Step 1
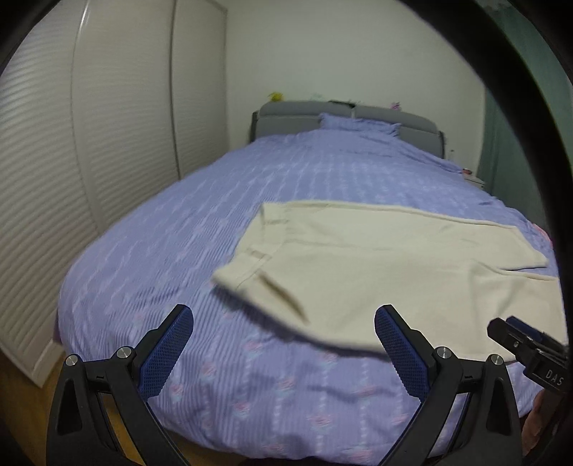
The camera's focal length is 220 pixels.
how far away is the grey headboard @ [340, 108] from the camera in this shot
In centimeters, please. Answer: 169.8 cm
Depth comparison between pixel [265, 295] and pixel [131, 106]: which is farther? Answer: pixel [131, 106]
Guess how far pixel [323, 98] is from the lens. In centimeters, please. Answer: 183.8 cm
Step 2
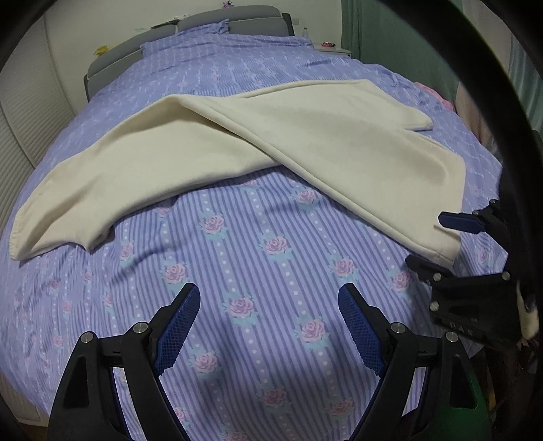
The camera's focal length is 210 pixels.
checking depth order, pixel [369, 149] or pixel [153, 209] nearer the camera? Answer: pixel [153, 209]
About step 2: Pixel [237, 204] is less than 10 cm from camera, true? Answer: no
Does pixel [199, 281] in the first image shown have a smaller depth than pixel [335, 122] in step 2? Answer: no
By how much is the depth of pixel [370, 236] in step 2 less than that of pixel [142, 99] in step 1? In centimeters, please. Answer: 82.4 cm
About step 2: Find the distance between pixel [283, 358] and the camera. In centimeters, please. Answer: 13.3 cm
